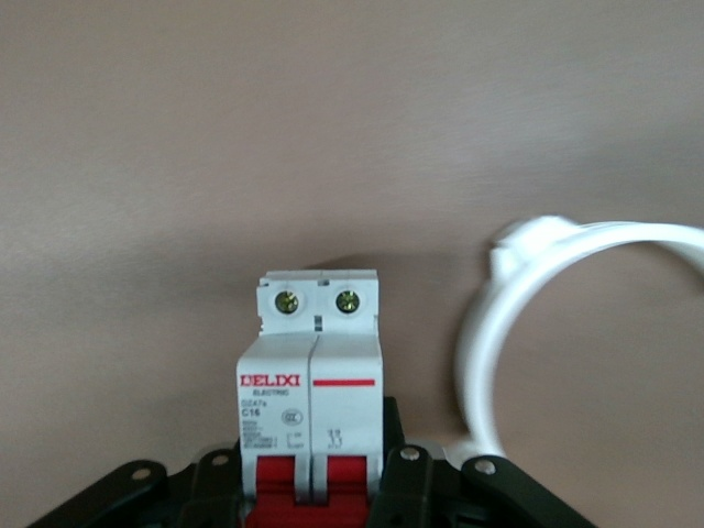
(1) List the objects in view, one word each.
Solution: breaker, ring, gripper
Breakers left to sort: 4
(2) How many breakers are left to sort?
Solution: There are 4 breakers left to sort.
(3) Which is nearer to us in this shot, the spot at pixel (187, 41) or the circuit breaker at (314, 363)? Reply in plain English.
Solution: The circuit breaker at (314, 363) is nearer the lens.
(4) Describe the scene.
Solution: A white two-pole circuit breaker with a red switch sits between the black jaws of a gripper. To its right is a curved white ring-like object, partly out of frame. Both are against a plain brownish surface.
